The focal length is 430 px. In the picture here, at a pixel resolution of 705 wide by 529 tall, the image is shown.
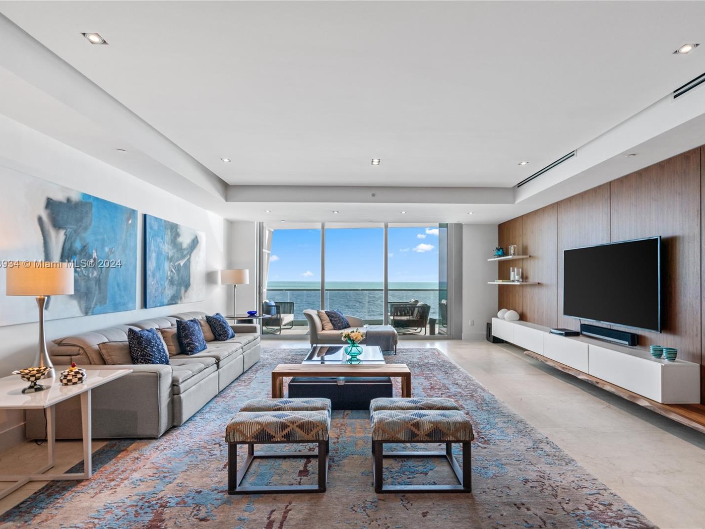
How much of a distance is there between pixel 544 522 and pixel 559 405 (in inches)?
91.2

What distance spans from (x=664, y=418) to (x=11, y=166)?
19.0ft

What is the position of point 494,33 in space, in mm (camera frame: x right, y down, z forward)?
(797, -1296, 2384)

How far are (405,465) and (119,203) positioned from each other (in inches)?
152

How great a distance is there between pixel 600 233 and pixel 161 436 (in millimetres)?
5136

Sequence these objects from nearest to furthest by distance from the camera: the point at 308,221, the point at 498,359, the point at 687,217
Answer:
the point at 687,217
the point at 498,359
the point at 308,221

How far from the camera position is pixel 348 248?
9.77m

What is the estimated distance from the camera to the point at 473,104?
11.2ft

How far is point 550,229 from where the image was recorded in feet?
21.4

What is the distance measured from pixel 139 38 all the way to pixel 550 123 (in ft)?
10.8

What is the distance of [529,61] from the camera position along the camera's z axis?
2.69 meters

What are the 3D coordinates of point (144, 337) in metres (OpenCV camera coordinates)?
(-1.82, 0.64, 3.77)

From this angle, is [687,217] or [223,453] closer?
[223,453]

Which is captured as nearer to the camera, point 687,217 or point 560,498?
point 560,498

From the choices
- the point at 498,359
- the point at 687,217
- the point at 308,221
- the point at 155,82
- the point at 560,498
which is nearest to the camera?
the point at 560,498

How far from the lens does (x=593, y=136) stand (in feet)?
13.5

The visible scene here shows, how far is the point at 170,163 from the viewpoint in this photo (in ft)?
14.7

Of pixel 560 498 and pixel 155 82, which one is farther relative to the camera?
pixel 155 82

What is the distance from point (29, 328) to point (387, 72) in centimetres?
330

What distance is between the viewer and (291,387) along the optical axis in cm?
408

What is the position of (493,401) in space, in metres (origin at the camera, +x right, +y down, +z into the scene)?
(1.45, 1.40, 4.35)

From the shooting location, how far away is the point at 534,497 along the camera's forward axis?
2.44m

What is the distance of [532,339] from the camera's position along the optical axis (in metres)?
6.24
